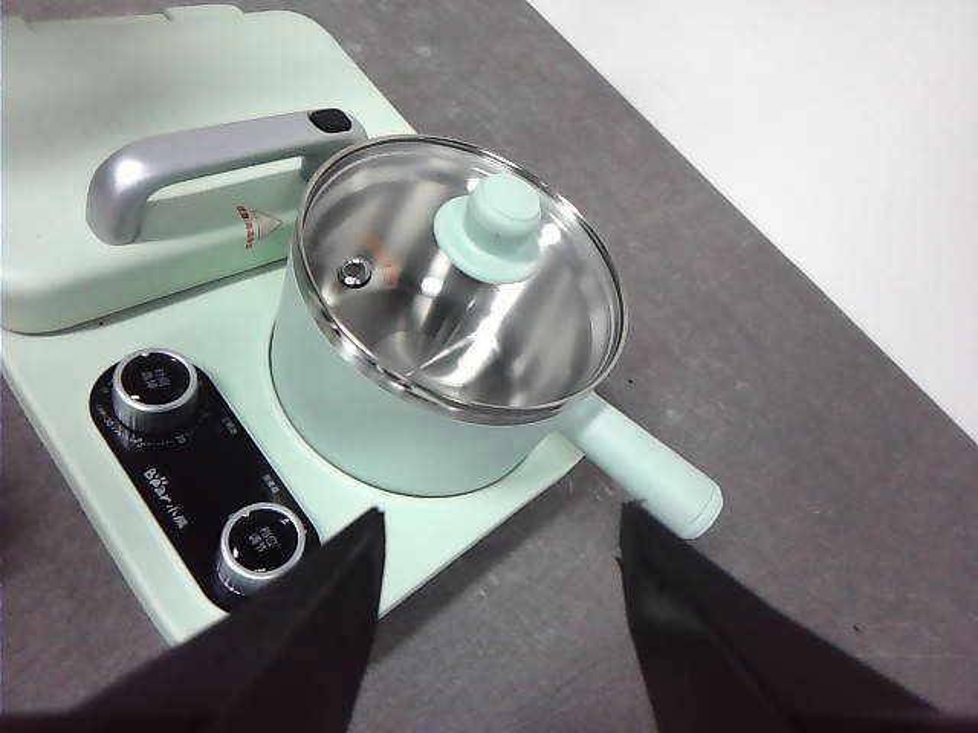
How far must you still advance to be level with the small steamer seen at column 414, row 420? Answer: Approximately 14.9 centimetres.
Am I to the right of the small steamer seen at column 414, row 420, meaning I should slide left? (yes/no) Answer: yes
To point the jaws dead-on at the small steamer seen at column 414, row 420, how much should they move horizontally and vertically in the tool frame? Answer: 3.6 centimetres left; 5.1 centimetres down.
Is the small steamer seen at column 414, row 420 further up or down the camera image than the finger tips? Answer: Up.
